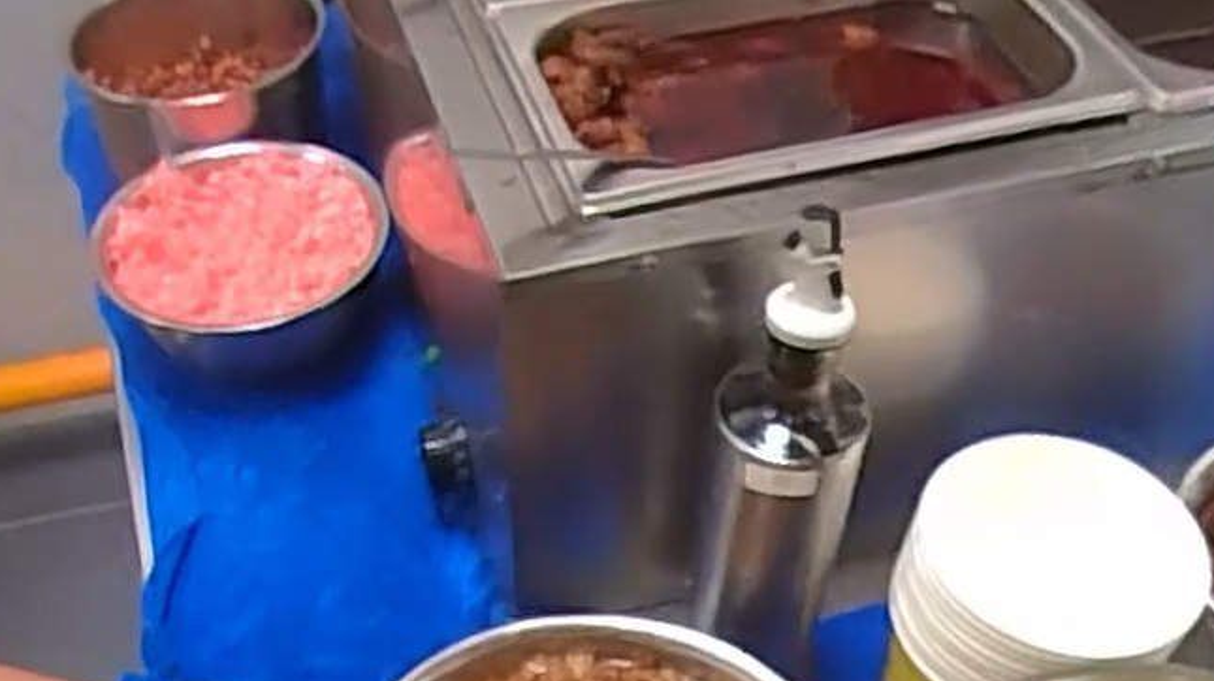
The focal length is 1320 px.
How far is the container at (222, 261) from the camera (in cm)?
81.4
